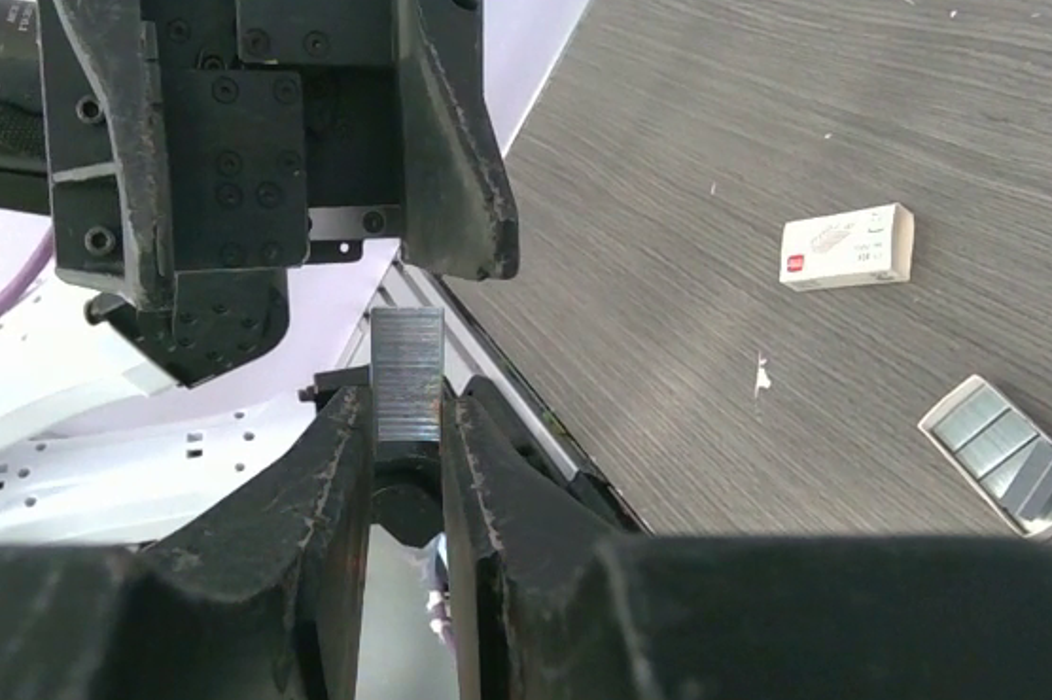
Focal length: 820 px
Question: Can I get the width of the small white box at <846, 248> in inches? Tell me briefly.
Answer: That'd be about 1.3 inches.

